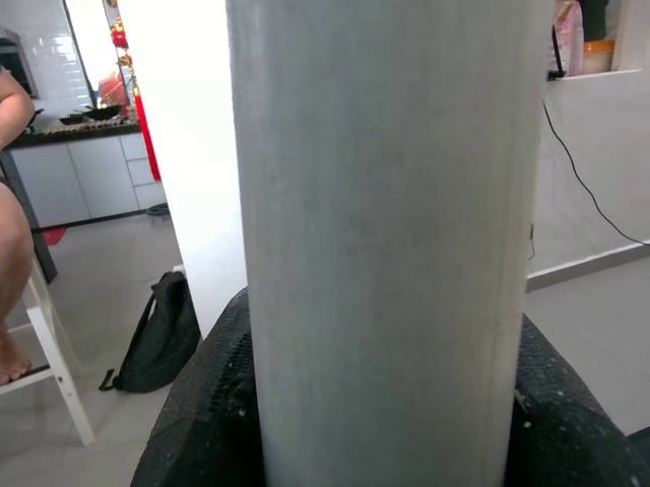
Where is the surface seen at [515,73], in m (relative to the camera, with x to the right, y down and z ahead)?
(0.024, -0.021, 0.052)

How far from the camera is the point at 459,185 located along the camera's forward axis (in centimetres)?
5.2

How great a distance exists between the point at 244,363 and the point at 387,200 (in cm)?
3.3

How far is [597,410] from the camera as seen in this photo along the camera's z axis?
0.196ft

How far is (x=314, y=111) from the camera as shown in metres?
0.05

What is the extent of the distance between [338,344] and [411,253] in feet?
0.05

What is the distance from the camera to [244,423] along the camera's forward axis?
0.06 meters

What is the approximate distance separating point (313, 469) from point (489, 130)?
0.05 m

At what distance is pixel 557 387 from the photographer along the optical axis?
0.06 meters

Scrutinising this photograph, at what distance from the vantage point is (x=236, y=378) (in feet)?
0.20

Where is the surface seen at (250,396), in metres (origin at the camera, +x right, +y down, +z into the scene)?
(-0.011, 0.023, 0.060)

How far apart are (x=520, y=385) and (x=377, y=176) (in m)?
0.04

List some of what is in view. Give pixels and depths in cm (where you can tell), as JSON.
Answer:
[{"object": "white stool", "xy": [52, 355]}, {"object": "leg", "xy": [387, 233], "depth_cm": 5.3}]

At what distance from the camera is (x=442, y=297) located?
0.181 feet

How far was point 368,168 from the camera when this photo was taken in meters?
0.05
